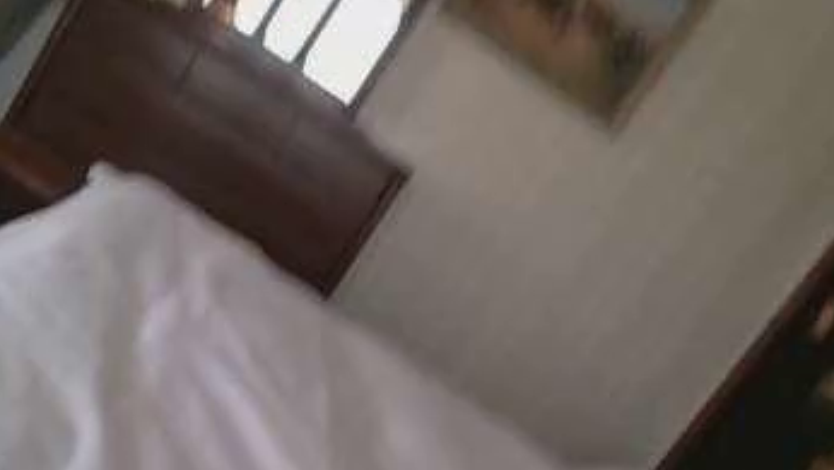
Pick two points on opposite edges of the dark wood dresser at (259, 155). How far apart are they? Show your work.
True size ≈ 114.2 cm
Edges: (48, 43), (378, 218)
Size in pixels = √((378 - 48)² + (218 - 43)²) = 374 px
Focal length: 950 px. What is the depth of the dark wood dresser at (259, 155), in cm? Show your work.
Distance from the camera = focal length · true size / size in pixels = 950 · 114.2 / 374 = 290.1 cm
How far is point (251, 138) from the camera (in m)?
2.99
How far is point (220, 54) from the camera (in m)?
2.91
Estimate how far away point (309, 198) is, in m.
3.05
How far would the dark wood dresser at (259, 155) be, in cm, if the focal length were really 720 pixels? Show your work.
Distance from the camera = focal length · true size / size in pixels = 720 · 114.2 / 374 = 219.9 cm
